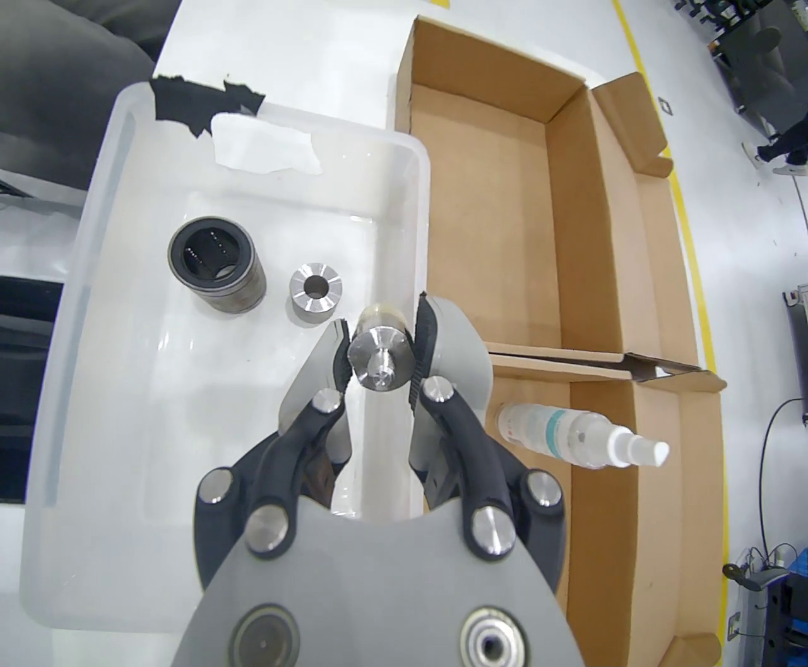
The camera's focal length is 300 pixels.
Teleop here, how wide is the bottle at pixel x=568, y=432 so I can set the jaws? Tell me briefly.
Probably around 4.0cm.
What would the bottle at pixel x=568, y=432 measure tip to tip? Tell me briefly.
Approximately 13.5cm.
Between the box at pixel x=631, y=537 and the steel pin at pixel x=378, y=366, what's closest to the camera? Answer in a sentence.
The steel pin is nearer the lens.
How far back from the lens is the bottle at pixel x=568, y=432? Answer in a sentence.
It's roughly 21.5cm from the lens.
